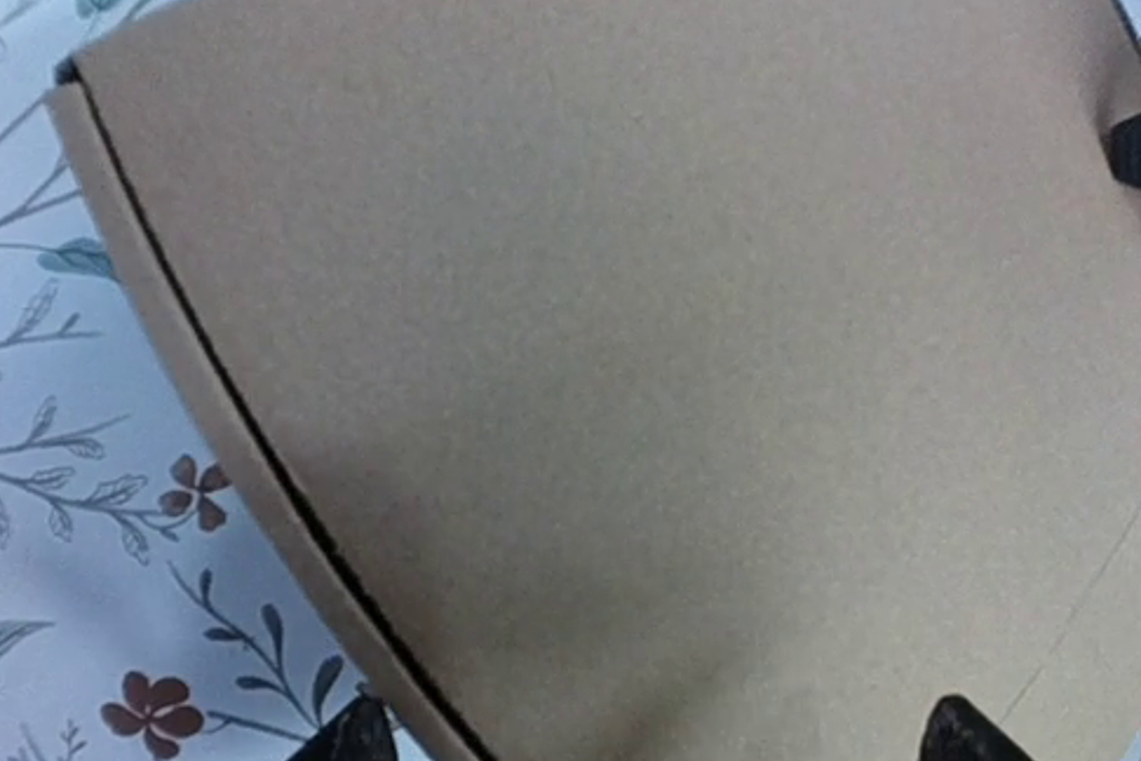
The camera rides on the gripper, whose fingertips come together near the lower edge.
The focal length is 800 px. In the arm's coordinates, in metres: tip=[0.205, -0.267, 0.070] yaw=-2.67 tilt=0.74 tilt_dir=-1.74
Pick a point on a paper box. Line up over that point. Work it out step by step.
Paper box: pixel (665, 299)
Going straight down, the gripper lands at: (614, 718)
Error right in the picture ≈ 0.009 m
Error up in the picture ≈ 0.061 m
Picture right, in the arm's axes = (cos(yaw), sin(yaw)) = (cos(-2.67), sin(-2.67)) = (-0.891, -0.454)
Picture up, in the arm's axes = (-sin(yaw), cos(yaw)) = (0.454, -0.891)
Move = error right × picture right + error up × picture up = 0.009 × (-0.891, -0.454) + 0.061 × (0.454, -0.891) = (0.020, -0.058) m
New position = tip + move = (0.205, -0.267) + (0.020, -0.058) = (0.225, -0.325) m
Distance to move = √(0.020² + (-0.058)²) = 0.061 m
Already lined up (within 0.02 m)? 0.061 ≥ 0.02, so no
